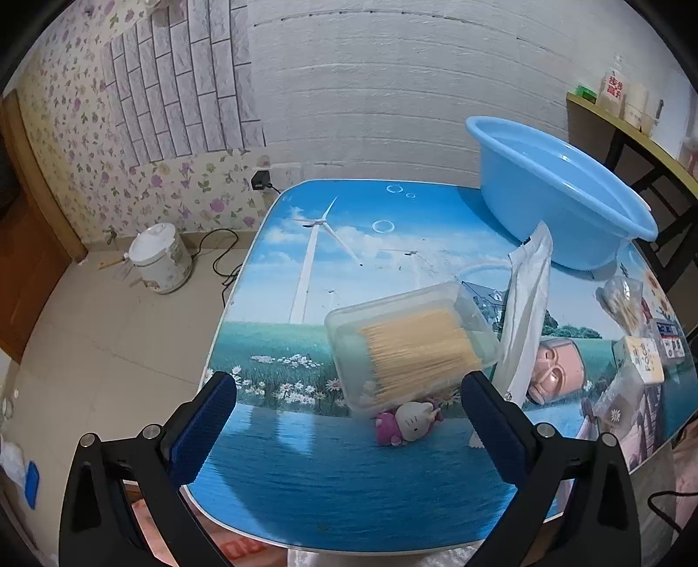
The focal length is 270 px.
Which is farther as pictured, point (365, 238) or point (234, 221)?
point (234, 221)

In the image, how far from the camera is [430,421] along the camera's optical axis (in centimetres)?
12.2

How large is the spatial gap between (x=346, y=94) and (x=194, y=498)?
81.2 cm

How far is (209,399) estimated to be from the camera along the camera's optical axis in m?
0.08

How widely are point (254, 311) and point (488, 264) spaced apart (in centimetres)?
20.3

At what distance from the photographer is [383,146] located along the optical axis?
0.69 meters

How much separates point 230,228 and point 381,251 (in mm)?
961

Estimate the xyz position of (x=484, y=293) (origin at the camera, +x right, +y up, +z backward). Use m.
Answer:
(0.110, 0.002, -0.197)

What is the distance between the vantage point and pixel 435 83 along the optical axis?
510mm

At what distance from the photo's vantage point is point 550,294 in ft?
0.64

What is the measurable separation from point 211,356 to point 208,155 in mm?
871

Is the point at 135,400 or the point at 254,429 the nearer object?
the point at 254,429

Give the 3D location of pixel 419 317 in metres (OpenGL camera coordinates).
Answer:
(0.050, -0.015, -0.182)

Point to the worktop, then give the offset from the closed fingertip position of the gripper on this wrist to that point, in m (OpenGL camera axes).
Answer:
(332, 493), offset (-0.008, -0.069, 0.017)

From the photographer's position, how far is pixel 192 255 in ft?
3.49

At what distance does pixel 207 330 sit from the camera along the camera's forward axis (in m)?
0.83

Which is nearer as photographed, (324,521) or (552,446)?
(552,446)

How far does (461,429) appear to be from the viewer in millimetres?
132
